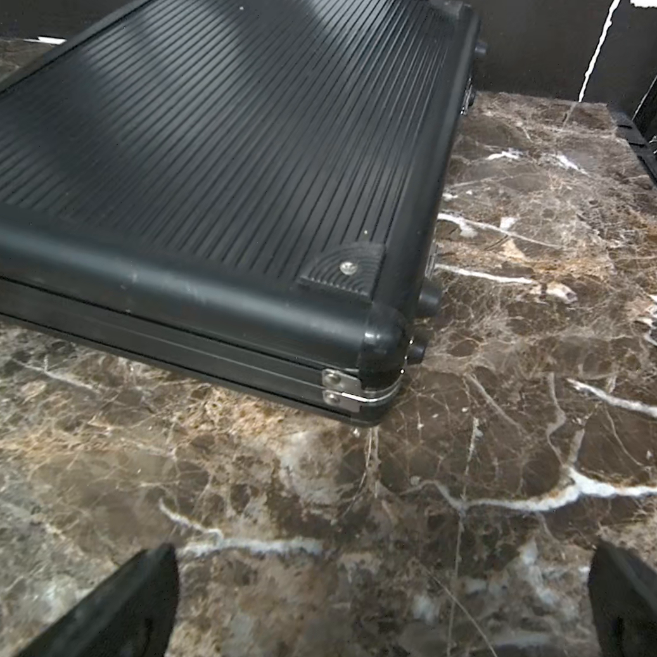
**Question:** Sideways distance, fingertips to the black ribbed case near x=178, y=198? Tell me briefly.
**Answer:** Looks like 0.076 m left.

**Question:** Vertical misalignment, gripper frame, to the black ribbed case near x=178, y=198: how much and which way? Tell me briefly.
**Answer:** Approximately 0.055 m up.

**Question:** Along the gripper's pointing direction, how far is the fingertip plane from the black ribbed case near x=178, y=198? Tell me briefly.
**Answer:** Roughly 0.099 m ahead of the tips.

